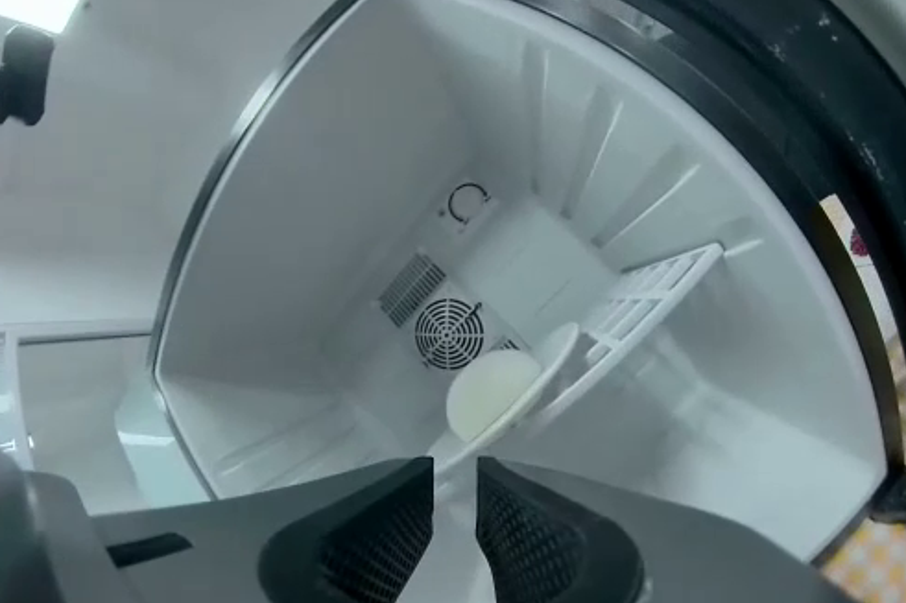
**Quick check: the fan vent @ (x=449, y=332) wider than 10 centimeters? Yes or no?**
no

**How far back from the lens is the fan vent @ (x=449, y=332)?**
I'd estimate 31.2 centimeters.

